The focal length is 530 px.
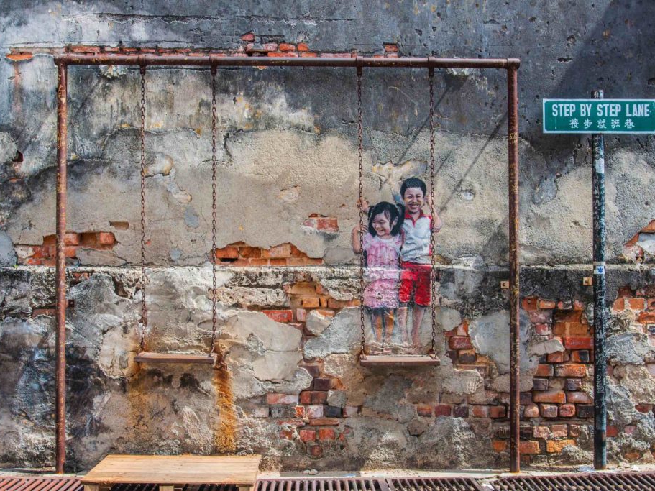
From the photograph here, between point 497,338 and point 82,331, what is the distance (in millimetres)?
2406

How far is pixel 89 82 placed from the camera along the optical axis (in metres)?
3.08

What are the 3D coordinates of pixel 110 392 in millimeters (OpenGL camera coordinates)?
(-1252, -846, -3035)

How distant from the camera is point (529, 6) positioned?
124 inches

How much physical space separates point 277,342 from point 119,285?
3.19 ft

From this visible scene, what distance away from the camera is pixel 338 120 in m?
3.10

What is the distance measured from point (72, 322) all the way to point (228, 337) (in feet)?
2.96

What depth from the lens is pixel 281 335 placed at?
10.0 feet

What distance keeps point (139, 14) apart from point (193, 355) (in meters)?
2.01

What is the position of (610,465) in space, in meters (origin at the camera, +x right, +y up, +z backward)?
(1.65, -1.29, -3.09)

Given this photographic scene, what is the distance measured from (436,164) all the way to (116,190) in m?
1.88

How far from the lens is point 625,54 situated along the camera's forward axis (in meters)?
3.15

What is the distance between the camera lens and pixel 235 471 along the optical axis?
8.67ft

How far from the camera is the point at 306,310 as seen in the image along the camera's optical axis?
10.1 ft

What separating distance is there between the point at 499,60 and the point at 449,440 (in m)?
2.20

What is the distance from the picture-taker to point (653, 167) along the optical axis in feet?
10.4

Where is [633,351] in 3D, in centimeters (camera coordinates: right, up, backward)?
(181, -63, -312)

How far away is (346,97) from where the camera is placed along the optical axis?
310cm
